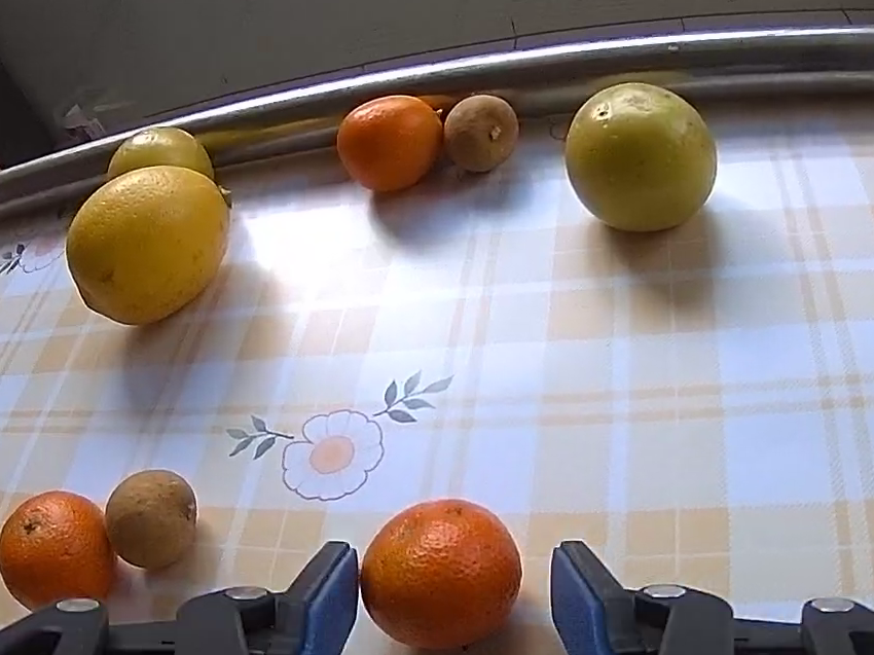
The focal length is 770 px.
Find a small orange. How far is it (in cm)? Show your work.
Location: (389, 143)
Edges: (336, 143), (440, 143)
Apparent span = 440 - 336 = 104 px
Real span ≈ 3.8 cm
Depth = focal length * real span / apparent span = 770 * 3.8 / 104 = 28.1 cm
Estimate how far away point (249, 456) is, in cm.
22.6
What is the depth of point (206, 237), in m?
0.26
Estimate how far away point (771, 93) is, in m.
0.26
